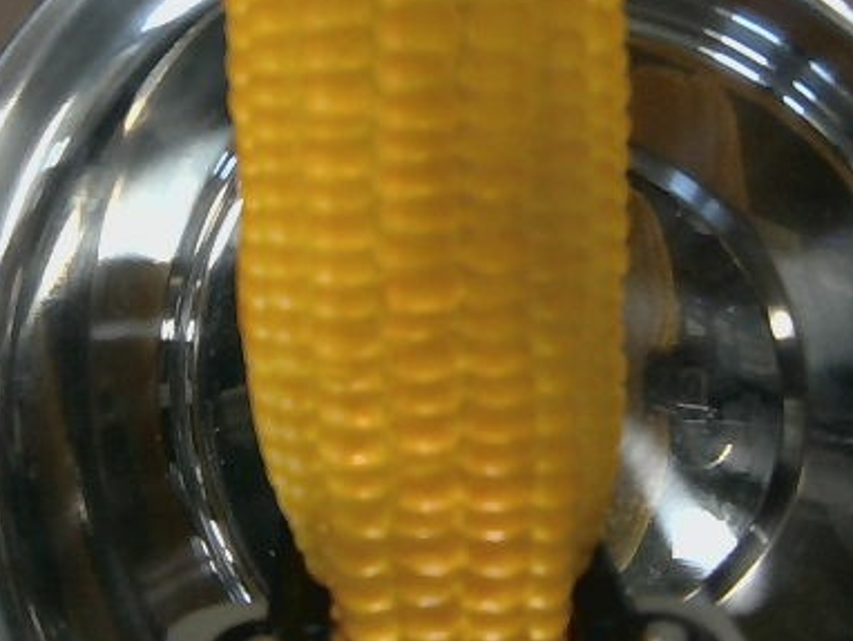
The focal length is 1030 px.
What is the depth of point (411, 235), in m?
0.113
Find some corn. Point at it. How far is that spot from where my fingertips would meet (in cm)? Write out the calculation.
Where the fingertips would meet: at (429, 555), depth ≈ 16.0 cm
Corn: at (425, 23), depth ≈ 11.0 cm
Ahead = object depth - fingertip depth = 11.0 - 16.0 = -5.0 cm
Right of the fingertips ≈ -0.4 cm
Down from the fingertips ≈ -7.5 cm
Total distance = sqrt(ahead^2 + right^2 + down^2) = sqrt((-5.0)^2 + (-0.4)^2 + (-7.5)^2) = 9.0 cm
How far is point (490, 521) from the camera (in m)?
0.118
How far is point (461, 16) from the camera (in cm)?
11.0
